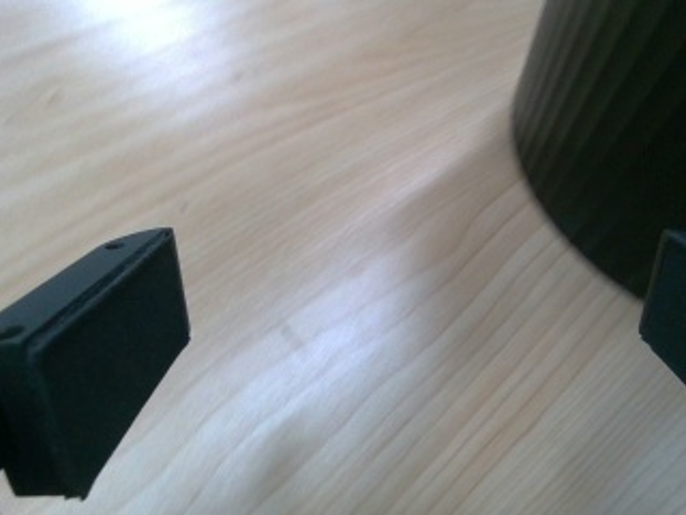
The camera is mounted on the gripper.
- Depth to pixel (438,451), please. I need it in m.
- roughly 0.154 m
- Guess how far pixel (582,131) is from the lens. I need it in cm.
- roughly 15.9 cm
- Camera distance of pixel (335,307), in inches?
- roughly 7.1 in
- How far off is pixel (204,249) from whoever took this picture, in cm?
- roughly 19.2 cm
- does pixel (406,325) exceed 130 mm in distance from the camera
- yes
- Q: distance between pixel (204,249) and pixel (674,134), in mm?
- roughly 169 mm
